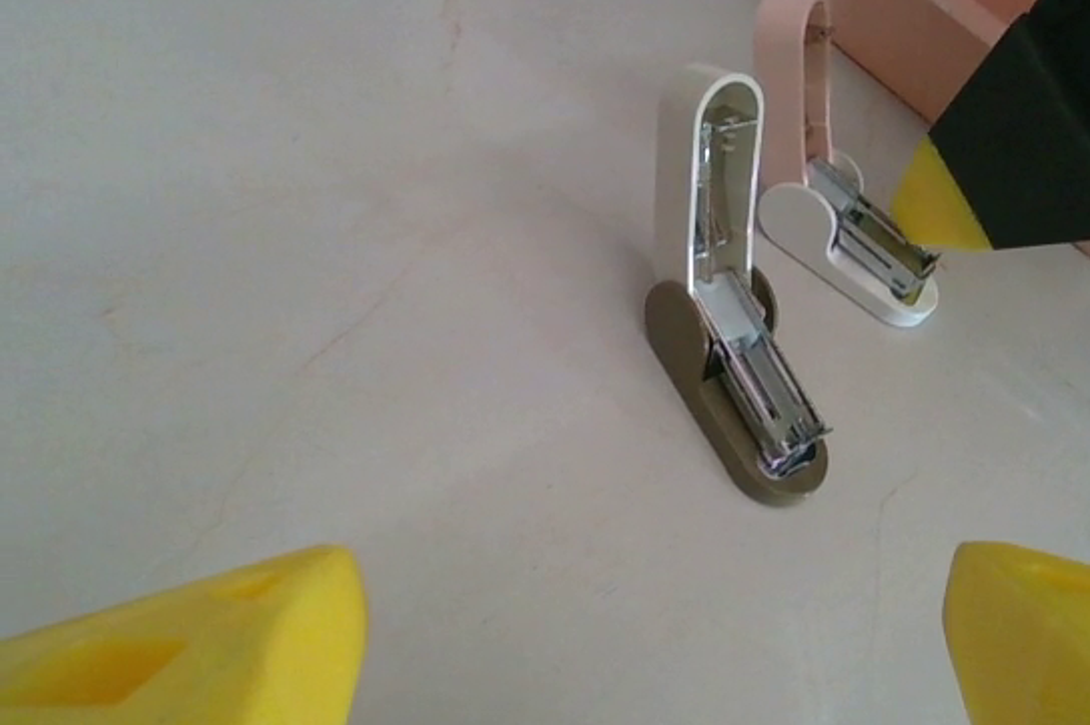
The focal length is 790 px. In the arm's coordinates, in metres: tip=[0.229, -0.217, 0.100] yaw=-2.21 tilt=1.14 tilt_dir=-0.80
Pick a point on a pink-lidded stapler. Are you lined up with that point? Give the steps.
Pink-lidded stapler: pixel (852, 243)
Where the gripper would land, going straight down: (514, 715)
Error right in the image ≈ 0.090 m
Error up in the image ≈ 0.135 m
Image right, in the arm's axes = (cos(yaw), sin(yaw)) = (cos(-2.21), sin(-2.21)) = (-0.597, -0.803)
Image up, in the arm's axes = (-sin(yaw), cos(yaw)) = (0.803, -0.597)
Move = error right · image right + error up · image up = 0.090 · (-0.597, -0.803) + 0.135 · (0.803, -0.597) = (0.055, -0.153) m
Goal = tip + move = (0.229, -0.217) + (0.055, -0.153) = (0.284, -0.370) m
Length of the move = √(0.055² + (-0.153)²) = 0.163 m
Lined up (within 0.02 m)? 0.163 ≥ 0.02, so no
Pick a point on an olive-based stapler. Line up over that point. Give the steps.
Olive-based stapler: pixel (732, 373)
Where the gripper would land, going straight down: (514, 715)
Error right in the image ≈ 0.045 m
Error up in the image ≈ 0.078 m
Image right, in the arm's axes = (cos(yaw), sin(yaw)) = (cos(-2.21), sin(-2.21)) = (-0.597, -0.803)
Image up, in the arm's axes = (-sin(yaw), cos(yaw)) = (0.803, -0.597)
Move = error right · image right + error up · image up = 0.045 · (-0.597, -0.803) + 0.078 · (0.803, -0.597) = (0.036, -0.083) m
Goal = tip + move = (0.229, -0.217) + (0.036, -0.083) = (0.265, -0.300) m
Length of the move = √(0.036² + (-0.083)²) = 0.090 m
Lined up to begin with (within 0.02 m)? 0.090 ≥ 0.02, so no
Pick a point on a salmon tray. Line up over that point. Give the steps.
Salmon tray: pixel (922, 3)
Where the gripper would land, going straight down: (514, 715)
Error right in the image ≈ 0.122 m
Error up in the image ≈ 0.240 m
Image right, in the arm's axes = (cos(yaw), sin(yaw)) = (cos(-2.21), sin(-2.21)) = (-0.597, -0.803)
Image up, in the arm's axes = (-sin(yaw), cos(yaw)) = (0.803, -0.597)
Move = error right · image right + error up · image up = 0.122 · (-0.597, -0.803) + 0.240 · (0.803, -0.597) = (0.120, -0.241) m
Goal = tip + move = (0.229, -0.217) + (0.120, -0.241) = (0.349, -0.458) m
Length of the move = √(0.120² + (-0.241)²) = 0.269 m
Lined up to begin with (within 0.02 m)? 0.269 ≥ 0.02, so no
